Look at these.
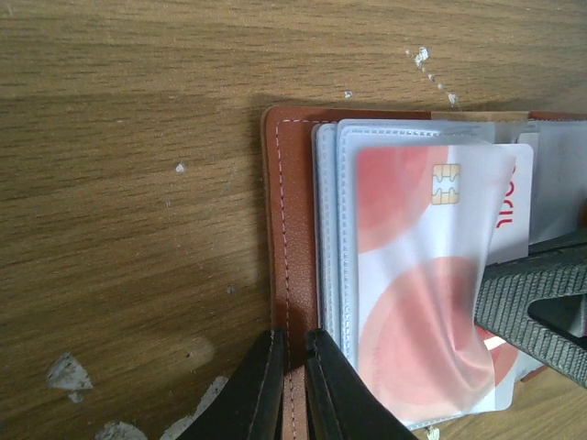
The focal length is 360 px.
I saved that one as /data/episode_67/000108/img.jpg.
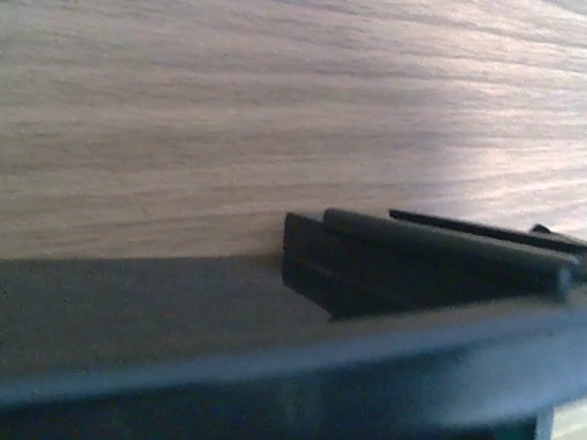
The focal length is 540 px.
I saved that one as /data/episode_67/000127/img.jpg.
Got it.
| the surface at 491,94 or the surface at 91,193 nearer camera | The surface at 91,193. |
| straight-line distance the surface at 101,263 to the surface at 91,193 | 0.014 meters. |
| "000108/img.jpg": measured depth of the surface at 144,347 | 0.083 meters. |
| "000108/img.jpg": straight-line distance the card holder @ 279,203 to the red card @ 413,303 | 0.049 meters. |
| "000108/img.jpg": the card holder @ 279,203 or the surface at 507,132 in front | The card holder @ 279,203. |
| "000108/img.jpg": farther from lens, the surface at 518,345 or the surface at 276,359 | The surface at 518,345. |
